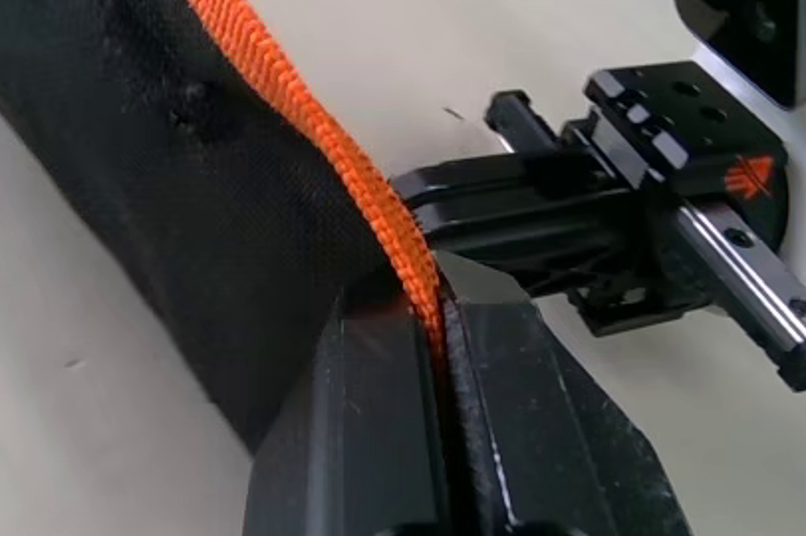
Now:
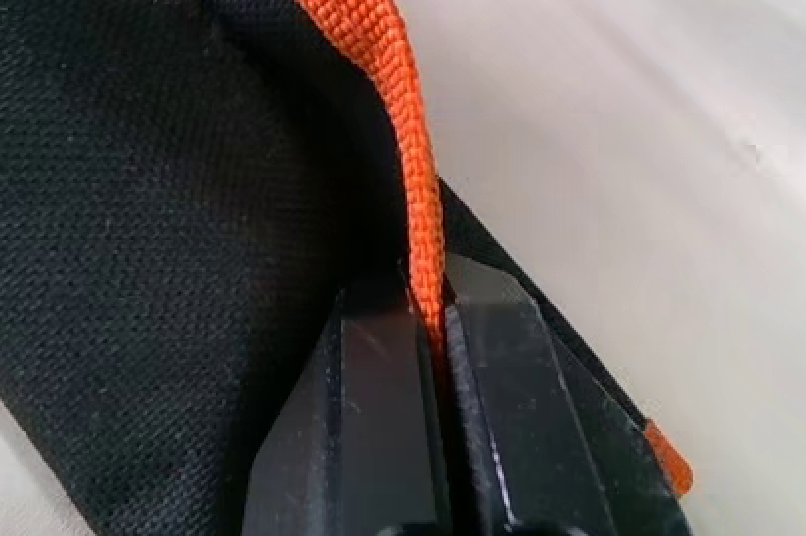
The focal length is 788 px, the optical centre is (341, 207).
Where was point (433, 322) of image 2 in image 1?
on the gripper
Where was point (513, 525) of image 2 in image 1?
on the gripper
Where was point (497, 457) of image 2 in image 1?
on the gripper
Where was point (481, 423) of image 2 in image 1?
on the gripper
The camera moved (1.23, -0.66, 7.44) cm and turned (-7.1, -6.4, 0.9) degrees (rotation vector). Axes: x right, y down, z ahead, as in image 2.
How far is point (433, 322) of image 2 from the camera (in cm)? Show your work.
Match in image 1: it moves with the camera, so can't triangulate
Depth by eye ≈ 7.9 cm
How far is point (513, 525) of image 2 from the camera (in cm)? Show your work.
Match in image 1: it moves with the camera, so can't triangulate
Depth by eye ≈ 5.7 cm
